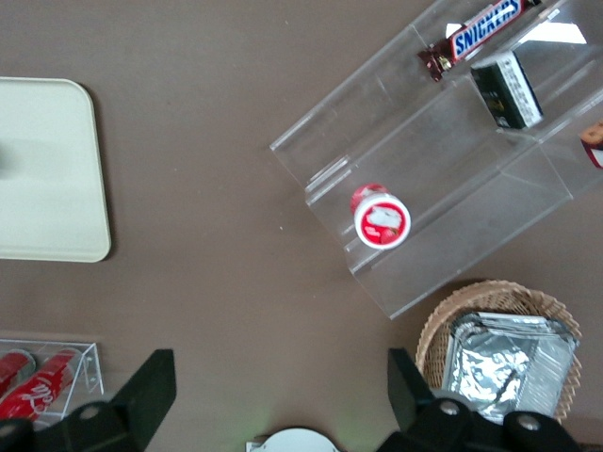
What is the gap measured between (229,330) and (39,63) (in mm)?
472

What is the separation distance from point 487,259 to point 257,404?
1.504 feet

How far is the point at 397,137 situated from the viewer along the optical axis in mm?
501

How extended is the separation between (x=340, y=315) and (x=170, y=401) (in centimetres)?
47.3

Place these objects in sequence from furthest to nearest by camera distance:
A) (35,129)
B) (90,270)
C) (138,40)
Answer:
(90,270) > (35,129) > (138,40)

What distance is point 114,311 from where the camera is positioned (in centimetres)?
59.6

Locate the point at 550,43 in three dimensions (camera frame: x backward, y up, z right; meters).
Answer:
(-0.450, 0.229, 0.307)

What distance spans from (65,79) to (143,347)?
0.430m

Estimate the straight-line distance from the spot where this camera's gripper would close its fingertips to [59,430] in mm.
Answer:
82

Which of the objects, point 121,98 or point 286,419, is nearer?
point 121,98

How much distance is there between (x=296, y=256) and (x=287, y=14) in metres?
0.333

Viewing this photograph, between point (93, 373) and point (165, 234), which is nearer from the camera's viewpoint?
point (165, 234)

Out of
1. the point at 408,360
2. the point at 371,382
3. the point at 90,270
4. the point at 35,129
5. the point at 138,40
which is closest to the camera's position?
the point at 408,360

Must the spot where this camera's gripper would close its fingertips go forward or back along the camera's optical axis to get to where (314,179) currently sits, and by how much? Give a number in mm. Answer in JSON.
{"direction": "forward", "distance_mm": 369}

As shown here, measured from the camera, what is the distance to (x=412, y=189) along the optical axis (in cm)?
52.0

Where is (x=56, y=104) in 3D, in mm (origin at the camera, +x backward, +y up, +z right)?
(-501, 171, -348)

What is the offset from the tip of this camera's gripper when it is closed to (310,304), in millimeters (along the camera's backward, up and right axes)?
(-426, -72, 17)

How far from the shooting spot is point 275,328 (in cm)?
59.6

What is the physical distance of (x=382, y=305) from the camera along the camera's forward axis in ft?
1.356

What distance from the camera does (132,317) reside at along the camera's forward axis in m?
0.599

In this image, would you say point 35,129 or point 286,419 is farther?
point 286,419

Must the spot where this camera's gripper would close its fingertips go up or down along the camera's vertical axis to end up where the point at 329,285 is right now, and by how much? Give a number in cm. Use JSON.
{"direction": "down", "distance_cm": 4.0}

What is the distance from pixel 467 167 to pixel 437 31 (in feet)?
0.598

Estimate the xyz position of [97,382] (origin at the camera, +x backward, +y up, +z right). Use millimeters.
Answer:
(-633, -275, -367)

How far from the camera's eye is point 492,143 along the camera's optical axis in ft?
1.624

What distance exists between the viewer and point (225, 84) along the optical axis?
489 mm

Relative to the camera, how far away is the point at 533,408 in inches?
21.13
